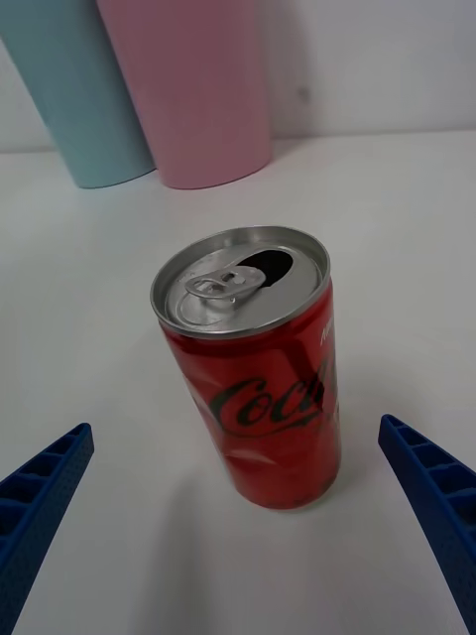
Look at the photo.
Q: Let's figure out how wide the can is. Roughly is fine.
A: 2 inches
